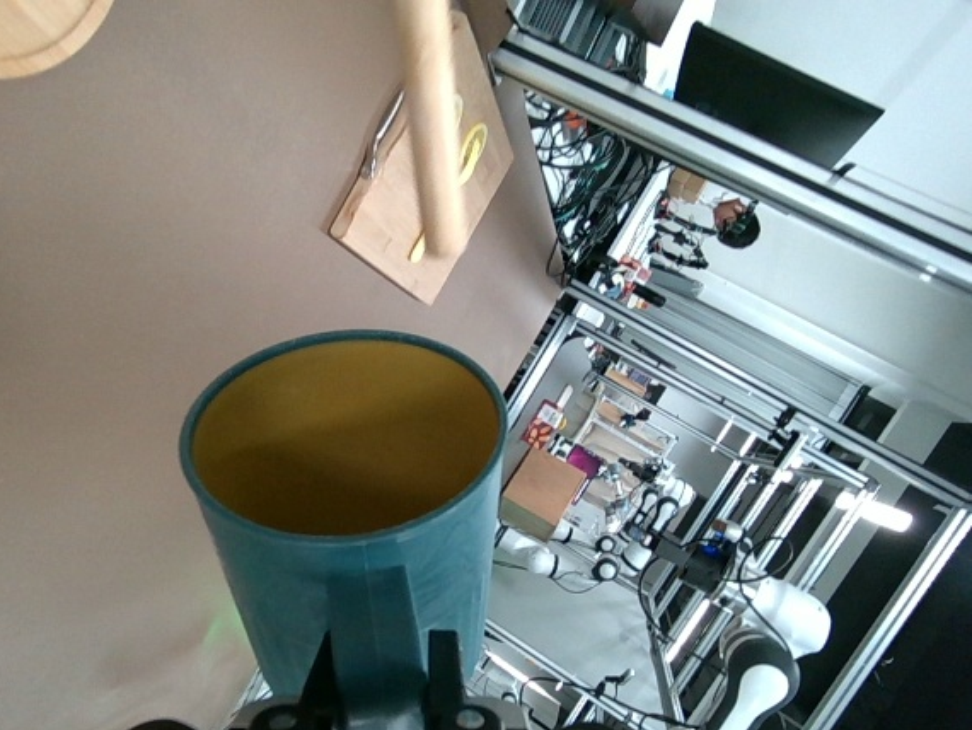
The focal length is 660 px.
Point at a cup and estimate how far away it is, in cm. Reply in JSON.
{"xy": [341, 452], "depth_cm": 21.8}
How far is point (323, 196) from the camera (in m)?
0.60
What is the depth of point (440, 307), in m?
1.05
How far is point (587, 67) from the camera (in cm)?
69.7
